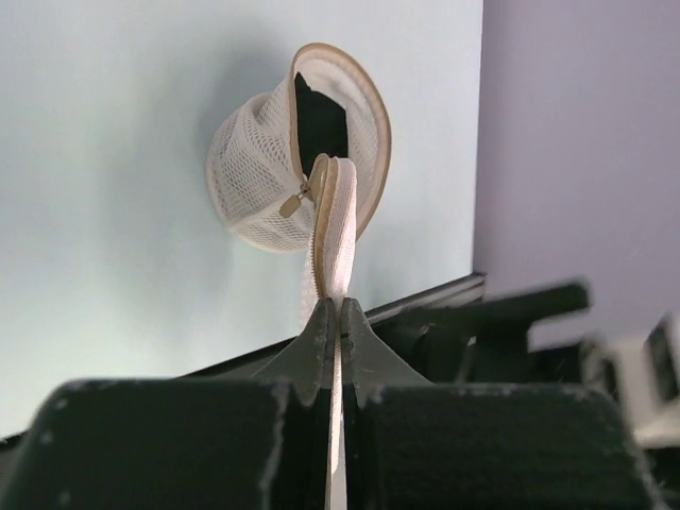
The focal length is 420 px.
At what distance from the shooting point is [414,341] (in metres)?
0.538

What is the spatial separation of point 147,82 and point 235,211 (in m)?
0.125

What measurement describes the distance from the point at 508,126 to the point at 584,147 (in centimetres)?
13.0

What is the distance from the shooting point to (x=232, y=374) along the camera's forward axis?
0.420 metres

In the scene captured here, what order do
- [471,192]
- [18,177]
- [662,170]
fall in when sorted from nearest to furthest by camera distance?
[18,177]
[662,170]
[471,192]

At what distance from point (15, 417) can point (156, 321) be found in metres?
0.114

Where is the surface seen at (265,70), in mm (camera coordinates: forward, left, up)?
(402, 75, 177)

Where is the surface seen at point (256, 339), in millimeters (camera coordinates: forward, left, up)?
(439, 91, -93)

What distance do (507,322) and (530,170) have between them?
50.9 cm

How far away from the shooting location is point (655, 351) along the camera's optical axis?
23.7cm

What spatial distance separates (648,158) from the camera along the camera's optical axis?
0.596 m

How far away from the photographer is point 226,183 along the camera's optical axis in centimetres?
36.9

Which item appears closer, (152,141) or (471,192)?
(152,141)

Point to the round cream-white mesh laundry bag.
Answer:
[250, 170]

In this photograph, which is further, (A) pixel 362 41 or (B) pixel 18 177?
(A) pixel 362 41

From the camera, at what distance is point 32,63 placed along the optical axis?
10.82 inches

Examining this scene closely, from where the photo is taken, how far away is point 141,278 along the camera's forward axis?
344 millimetres

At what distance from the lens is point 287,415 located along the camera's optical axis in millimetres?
39
